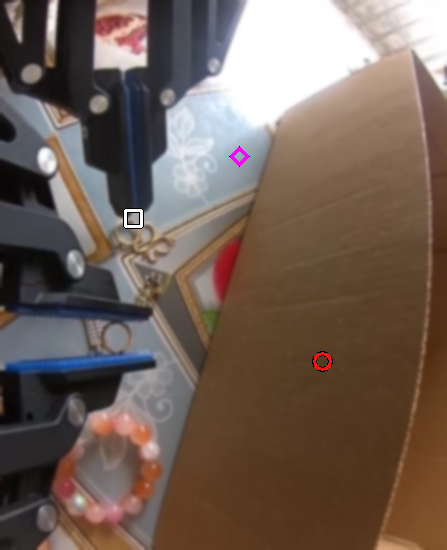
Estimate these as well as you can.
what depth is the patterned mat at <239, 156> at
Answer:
It's about 208 mm away.
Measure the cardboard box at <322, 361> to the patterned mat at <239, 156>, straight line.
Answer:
Close to 148 mm.
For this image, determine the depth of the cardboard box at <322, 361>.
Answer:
It's roughly 105 mm from the lens.
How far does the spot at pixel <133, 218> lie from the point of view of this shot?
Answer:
The camera is 160 mm from the spot at pixel <133, 218>.
